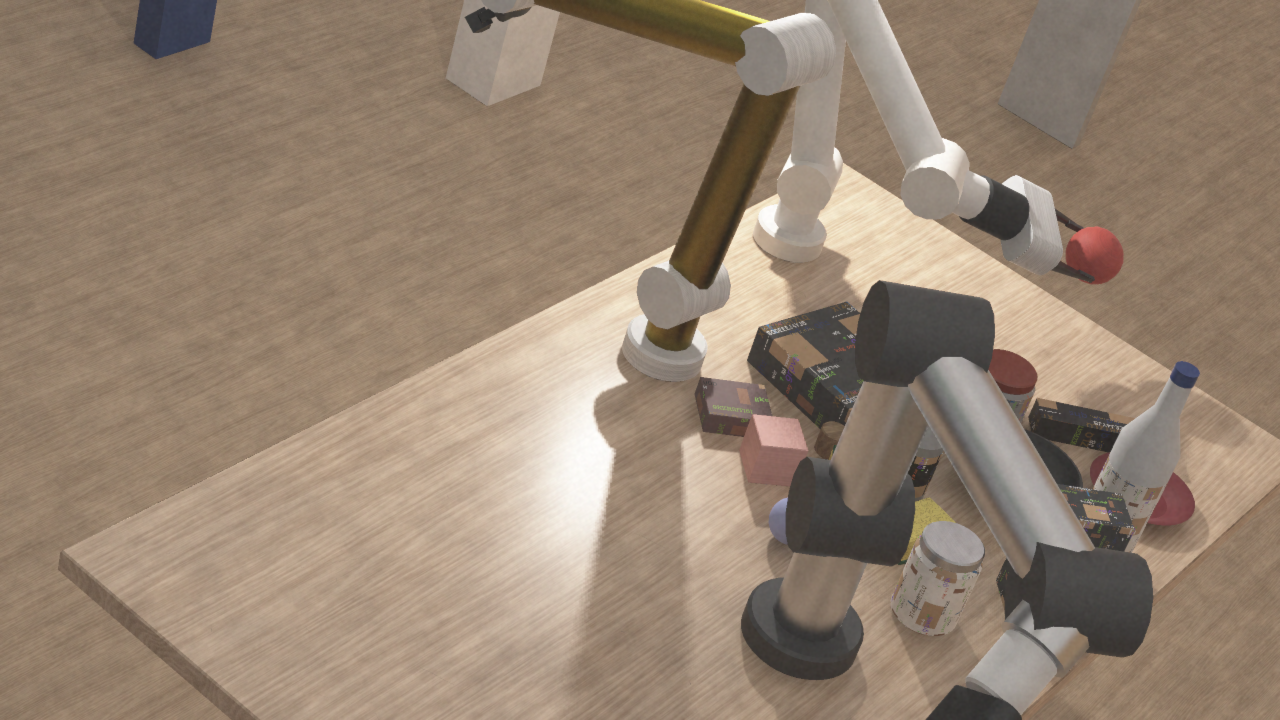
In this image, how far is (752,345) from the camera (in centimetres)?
303.7

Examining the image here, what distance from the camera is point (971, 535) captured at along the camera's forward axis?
2.69 m

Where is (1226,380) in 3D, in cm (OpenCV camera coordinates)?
(124.9, 4.4, 500.2)

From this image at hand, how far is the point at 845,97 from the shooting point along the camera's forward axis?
557.2 centimetres

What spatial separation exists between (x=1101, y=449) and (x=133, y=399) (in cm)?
176.2

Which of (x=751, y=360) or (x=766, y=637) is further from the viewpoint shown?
(x=751, y=360)

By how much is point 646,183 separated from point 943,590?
8.147 ft

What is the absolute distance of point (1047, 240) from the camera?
10.112 feet

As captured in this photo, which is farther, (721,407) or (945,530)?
(721,407)

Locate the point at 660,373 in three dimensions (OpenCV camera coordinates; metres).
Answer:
(0.026, 0.017, 2.960)

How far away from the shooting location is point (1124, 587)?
2.28m

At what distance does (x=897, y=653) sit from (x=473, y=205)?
7.585 ft

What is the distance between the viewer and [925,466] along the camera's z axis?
112.39 inches

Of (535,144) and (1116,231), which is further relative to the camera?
(1116,231)

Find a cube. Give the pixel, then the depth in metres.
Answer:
(772, 449), 2.822 metres

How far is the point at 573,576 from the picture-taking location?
8.642 feet

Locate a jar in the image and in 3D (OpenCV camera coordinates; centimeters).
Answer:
[938,578], at (33.7, 24.7, 265.2)

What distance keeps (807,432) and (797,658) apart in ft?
1.50

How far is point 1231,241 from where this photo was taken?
5.50 metres
